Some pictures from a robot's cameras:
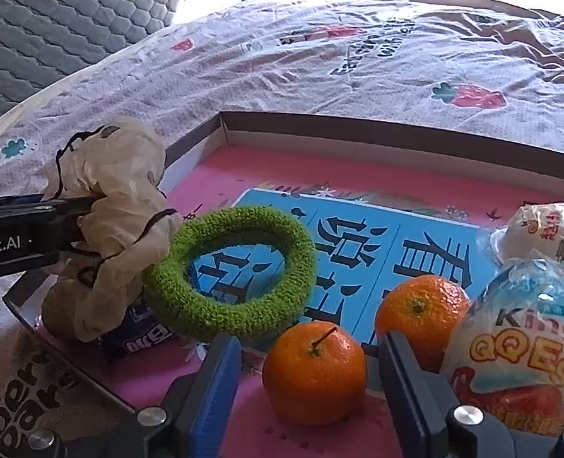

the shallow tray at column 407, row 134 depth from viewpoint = 9.7 inches.
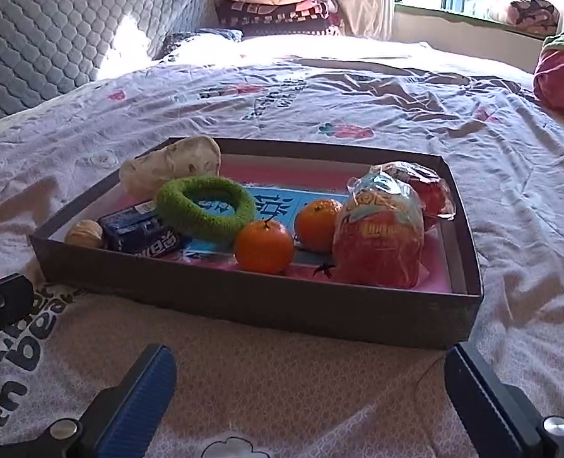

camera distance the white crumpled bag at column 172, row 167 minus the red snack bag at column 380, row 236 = 4.0 inches.
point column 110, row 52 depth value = 40.6 inches.
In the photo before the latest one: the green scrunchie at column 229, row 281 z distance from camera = 7.9 inches.
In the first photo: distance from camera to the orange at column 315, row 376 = 4.8 inches.
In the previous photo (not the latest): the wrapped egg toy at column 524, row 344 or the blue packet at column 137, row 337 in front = The wrapped egg toy.
